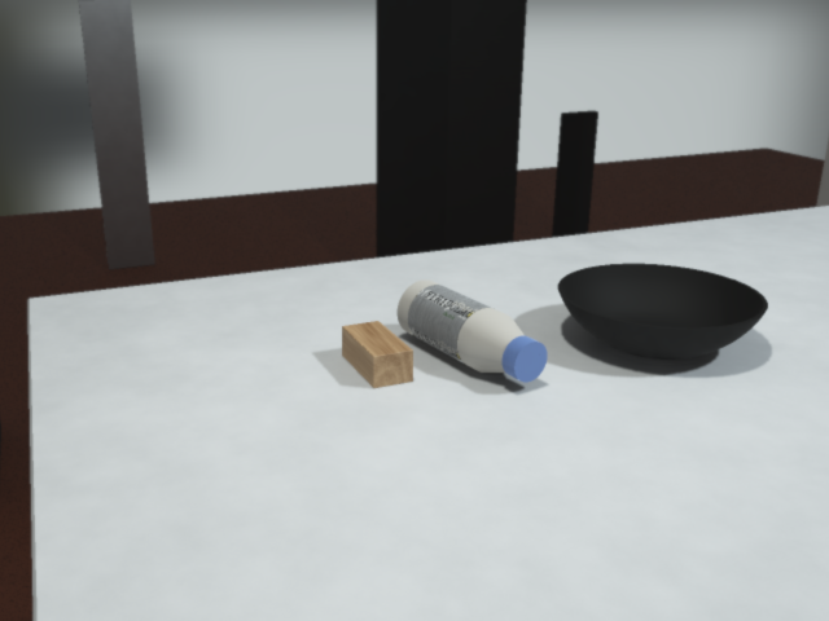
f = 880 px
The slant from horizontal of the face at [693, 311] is 40°.
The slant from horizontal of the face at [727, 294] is 59°.
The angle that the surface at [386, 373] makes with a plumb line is 0°.
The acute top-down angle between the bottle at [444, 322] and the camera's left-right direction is 55°.
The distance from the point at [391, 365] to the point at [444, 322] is 0.058 m.
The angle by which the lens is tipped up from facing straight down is 70°.
